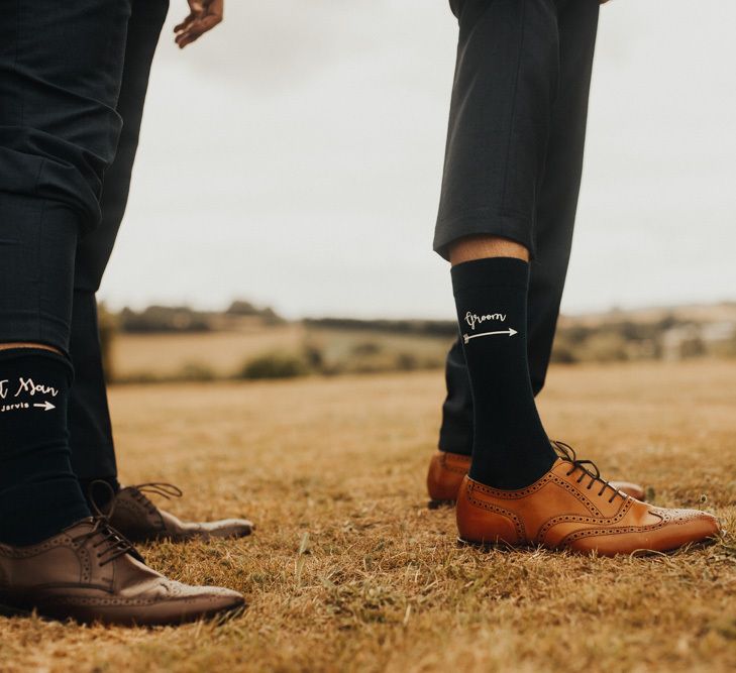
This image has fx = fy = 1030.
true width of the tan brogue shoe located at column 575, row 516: 4 in
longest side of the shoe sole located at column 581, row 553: 12 in
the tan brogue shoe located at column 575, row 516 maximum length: 11 in
